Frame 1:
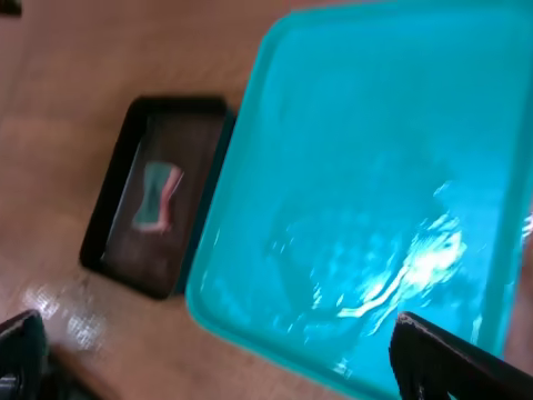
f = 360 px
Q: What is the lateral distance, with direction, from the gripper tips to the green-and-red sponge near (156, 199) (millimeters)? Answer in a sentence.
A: Centering the tool tip on the green-and-red sponge near (156, 199) calls for a sideways translation of 87 mm left.
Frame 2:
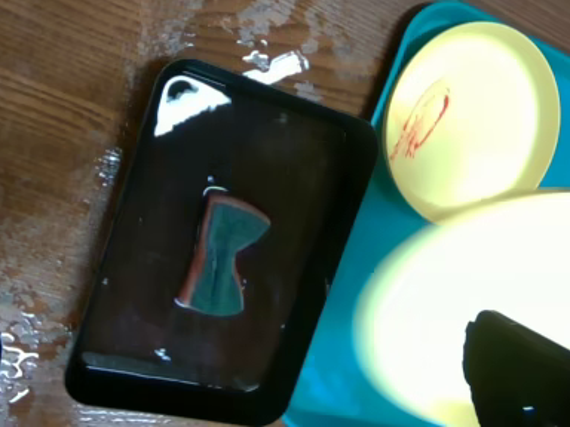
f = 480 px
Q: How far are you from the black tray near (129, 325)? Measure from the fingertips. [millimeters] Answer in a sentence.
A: The distance separating the black tray near (129, 325) from the fingertips is 328 mm.
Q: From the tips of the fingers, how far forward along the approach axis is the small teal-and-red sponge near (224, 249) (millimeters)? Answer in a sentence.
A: The small teal-and-red sponge near (224, 249) lies ahead of the gripper tips, along the gripper axis, by 261 mm.
